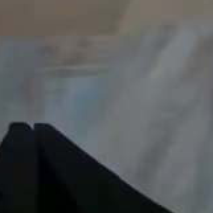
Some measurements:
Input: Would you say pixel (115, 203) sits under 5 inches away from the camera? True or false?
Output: true
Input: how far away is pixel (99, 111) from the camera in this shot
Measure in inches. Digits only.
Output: 5.7
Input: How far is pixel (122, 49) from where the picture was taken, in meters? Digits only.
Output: 0.142
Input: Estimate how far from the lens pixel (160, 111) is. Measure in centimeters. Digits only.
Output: 16.6
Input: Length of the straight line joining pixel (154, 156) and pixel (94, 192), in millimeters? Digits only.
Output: 103
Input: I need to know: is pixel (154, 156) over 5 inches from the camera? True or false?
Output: true
